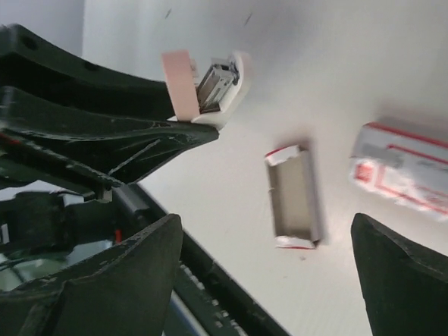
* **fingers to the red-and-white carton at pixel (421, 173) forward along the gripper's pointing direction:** 31 mm
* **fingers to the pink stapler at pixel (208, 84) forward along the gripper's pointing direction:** 90 mm
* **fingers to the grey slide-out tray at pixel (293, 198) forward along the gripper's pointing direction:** 70 mm
